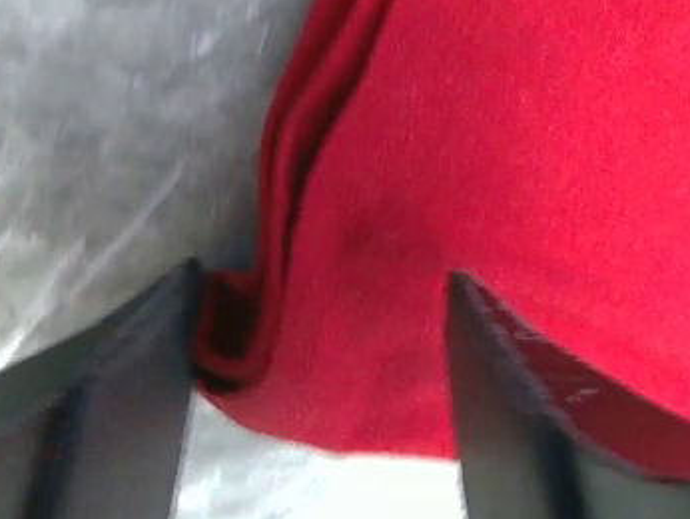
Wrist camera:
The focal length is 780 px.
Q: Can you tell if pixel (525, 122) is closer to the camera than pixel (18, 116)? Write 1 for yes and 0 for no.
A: 0
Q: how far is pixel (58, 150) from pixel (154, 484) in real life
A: I'd say 5.7 cm.
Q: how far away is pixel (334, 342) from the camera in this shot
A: That's 16.6 cm.
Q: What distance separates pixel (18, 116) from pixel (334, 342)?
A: About 7.6 cm apart.
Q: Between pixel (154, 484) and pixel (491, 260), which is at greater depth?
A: Pixel (491, 260) is farther.
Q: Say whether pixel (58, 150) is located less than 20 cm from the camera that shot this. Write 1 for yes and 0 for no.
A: 1
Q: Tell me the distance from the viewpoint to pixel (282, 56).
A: I'd say 13.7 cm.
